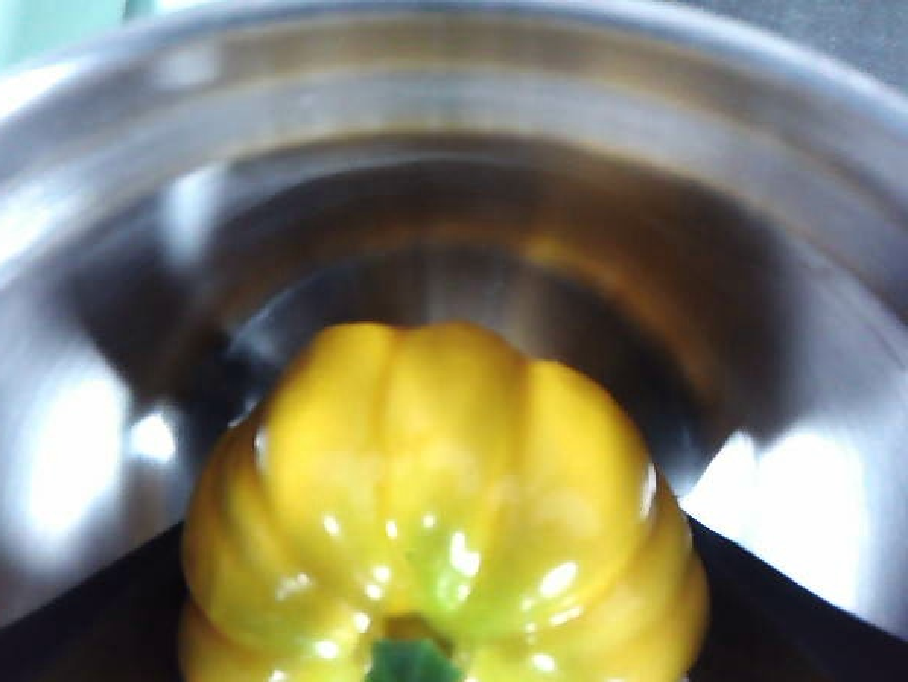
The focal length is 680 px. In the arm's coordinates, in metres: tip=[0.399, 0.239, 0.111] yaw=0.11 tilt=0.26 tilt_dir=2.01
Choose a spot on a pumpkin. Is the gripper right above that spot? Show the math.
Pumpkin: at (446, 535)
Going straight down, the gripper lands at: (439, 528)
Gap right in the picture ≈ 0.004 m
Gap up in the picture ≈ 0.018 m
Picture right, in the arm's axes = (cos(yaw), sin(yaw)) = (cos(0.11), sin(0.11)) = (0.994, 0.110)
Picture up, in the arm's axes = (-sin(yaw), cos(yaw)) = (-0.110, 0.994)
Move = gap right × picture right + gap up × picture up = 0.004 × (0.994, 0.110) + 0.018 × (-0.110, 0.994) = (0.002, 0.018) m
New position = tip + move = (0.399, 0.239) + (0.002, 0.018) = (0.401, 0.257) m
Distance to move = √(0.002² + 0.018²) = 0.018 m
Lined up (within 0.02 m)? 0.018 < 0.02, so yes
